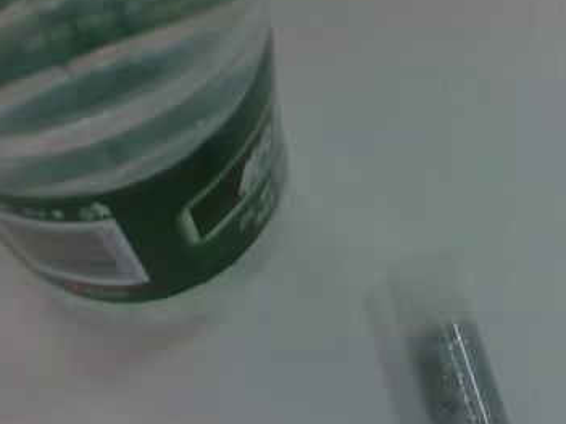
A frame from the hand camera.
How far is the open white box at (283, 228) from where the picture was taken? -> No open white box in view, so I can't say.
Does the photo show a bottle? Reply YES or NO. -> YES
